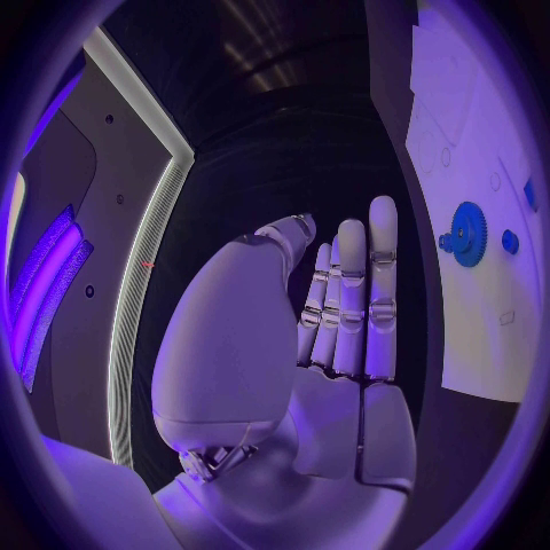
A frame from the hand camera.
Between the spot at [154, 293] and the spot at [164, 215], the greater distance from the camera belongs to the spot at [164, 215].
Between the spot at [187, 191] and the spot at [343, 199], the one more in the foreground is the spot at [343, 199].
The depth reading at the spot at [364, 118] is 0.760 m.
